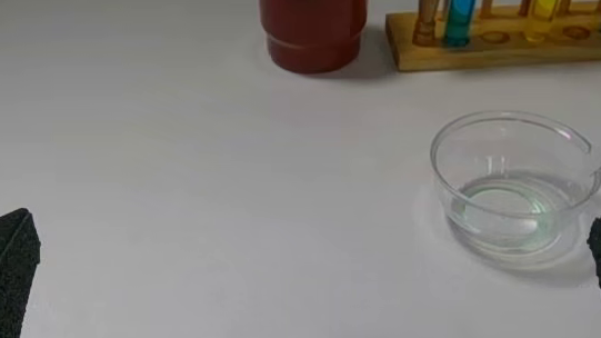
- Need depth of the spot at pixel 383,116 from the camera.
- 19.2in
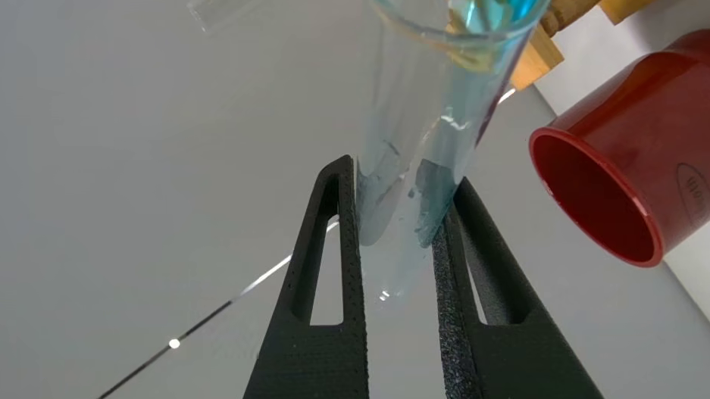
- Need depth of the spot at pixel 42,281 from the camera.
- 17.1in
